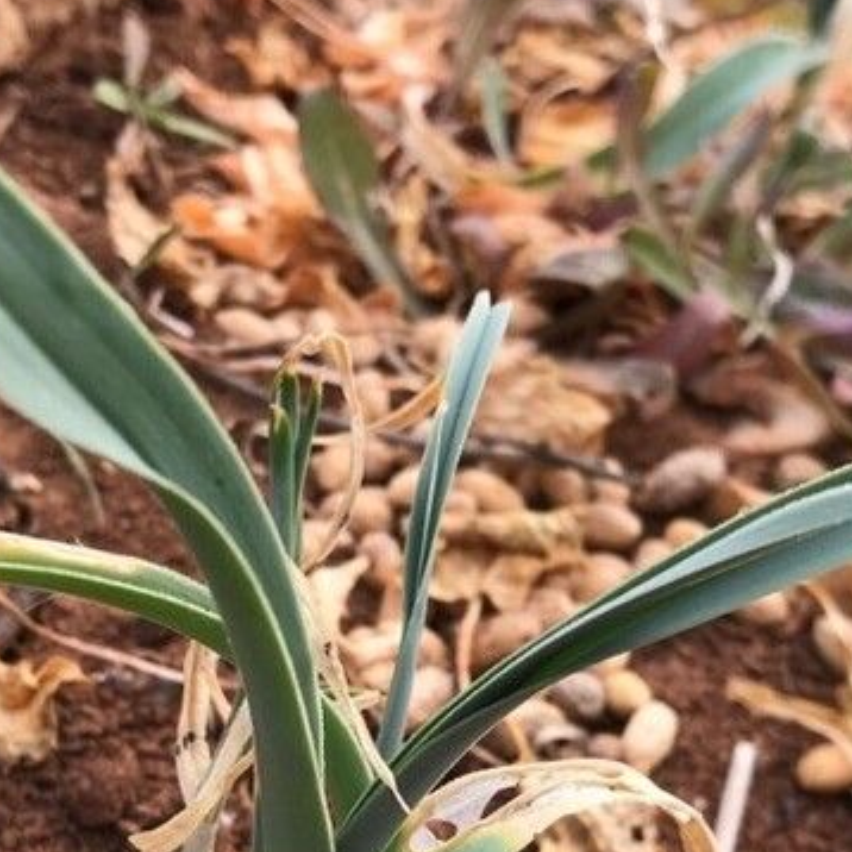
How do the dried papery leaf at (x=581, y=798) and the thin dry twig at (x=410, y=439) compare, which is closer to the camera?
The dried papery leaf
How much more depth does the spot at (x=148, y=760) have than the green leaf at (x=436, y=496)?
113 mm
Which object lies further away from the lens, the spot at (x=22, y=474) or the spot at (x=5, y=124)?
The spot at (x=5, y=124)
Is the spot at (x=567, y=265) more distant from the camera than 320 mm?
Yes
